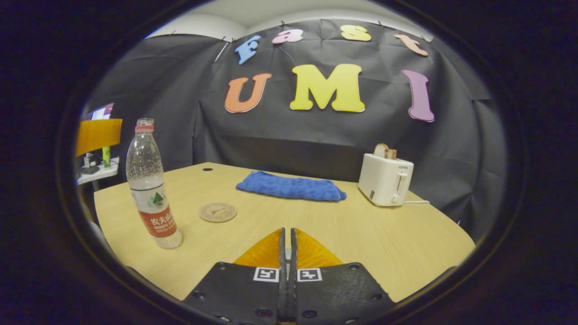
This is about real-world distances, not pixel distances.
(1) Distance of pixel (x=222, y=220) relative to pixel (x=287, y=70)?
Solution: 94.3 cm
(2) Pixel (x=353, y=219) — depth?
Solution: 31.8 cm
(3) Would you say pixel (x=241, y=192) is behind pixel (x=222, y=220), depth-wise, from the camera's view?
Solution: yes
(4) how about pixel (x=356, y=123), is it farther than 30 cm from the camera
Solution: yes
(5) How far is pixel (x=187, y=155) from me, looking through this camera?
Solution: 107.8 cm
(6) Estimate the real-world distance between pixel (x=393, y=195) and pixel (x=356, y=123).
Solution: 41.6 cm
